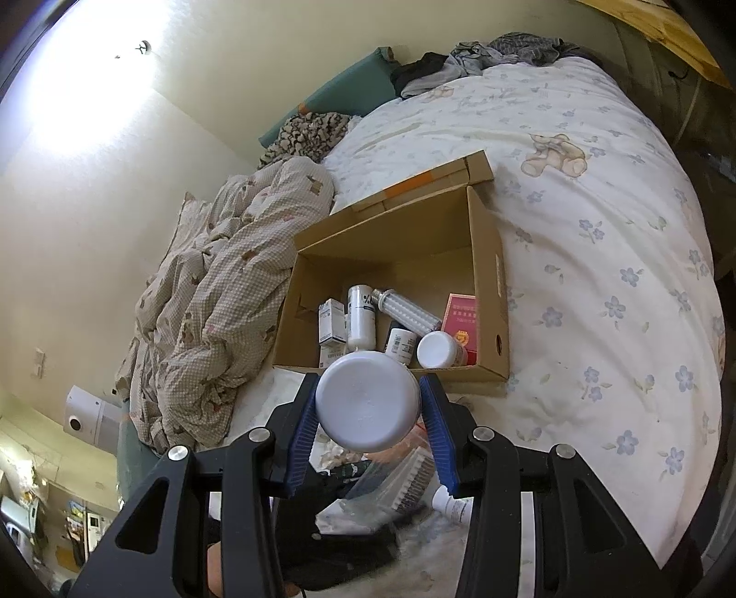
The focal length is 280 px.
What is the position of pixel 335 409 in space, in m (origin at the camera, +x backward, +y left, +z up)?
(-0.105, 0.014, -0.040)

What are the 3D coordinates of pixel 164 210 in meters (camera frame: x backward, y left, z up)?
(-1.253, 1.183, 0.554)

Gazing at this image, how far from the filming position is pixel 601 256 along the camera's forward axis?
0.221 meters

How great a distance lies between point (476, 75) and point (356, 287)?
0.743m

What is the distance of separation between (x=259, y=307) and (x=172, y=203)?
1348mm

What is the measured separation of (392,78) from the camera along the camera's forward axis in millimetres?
742

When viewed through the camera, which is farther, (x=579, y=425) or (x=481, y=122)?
(x=481, y=122)

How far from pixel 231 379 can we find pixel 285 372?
159mm

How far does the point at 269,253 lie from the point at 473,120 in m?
0.513

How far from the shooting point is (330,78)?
0.880 m

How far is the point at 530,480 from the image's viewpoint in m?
0.062

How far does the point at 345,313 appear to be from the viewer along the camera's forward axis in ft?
1.448

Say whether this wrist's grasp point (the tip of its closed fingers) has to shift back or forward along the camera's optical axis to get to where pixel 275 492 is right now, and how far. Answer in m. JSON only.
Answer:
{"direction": "back", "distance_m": 0.064}

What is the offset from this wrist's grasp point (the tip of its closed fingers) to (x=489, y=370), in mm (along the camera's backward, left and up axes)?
(-82, -95, -15)

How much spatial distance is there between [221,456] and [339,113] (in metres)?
1.210

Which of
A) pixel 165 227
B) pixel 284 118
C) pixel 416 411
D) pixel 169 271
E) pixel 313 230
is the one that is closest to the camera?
pixel 416 411

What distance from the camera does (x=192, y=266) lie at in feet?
2.122

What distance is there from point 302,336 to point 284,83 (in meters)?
1.219

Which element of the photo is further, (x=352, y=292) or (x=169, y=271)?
(x=169, y=271)

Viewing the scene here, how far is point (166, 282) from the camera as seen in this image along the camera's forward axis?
629mm

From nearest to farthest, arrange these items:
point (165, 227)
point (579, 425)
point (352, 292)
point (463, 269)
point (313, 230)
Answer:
point (579, 425) < point (463, 269) < point (352, 292) < point (313, 230) < point (165, 227)

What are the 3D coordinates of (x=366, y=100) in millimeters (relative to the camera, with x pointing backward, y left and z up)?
(-885, 13, 793)

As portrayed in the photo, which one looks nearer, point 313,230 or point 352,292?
point 352,292

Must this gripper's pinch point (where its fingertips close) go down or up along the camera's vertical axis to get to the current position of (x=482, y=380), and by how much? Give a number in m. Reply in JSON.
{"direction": "down", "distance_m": 0.038}

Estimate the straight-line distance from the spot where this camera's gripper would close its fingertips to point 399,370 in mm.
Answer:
26

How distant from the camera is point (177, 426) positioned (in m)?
0.545

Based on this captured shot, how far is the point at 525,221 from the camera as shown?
0.991 ft
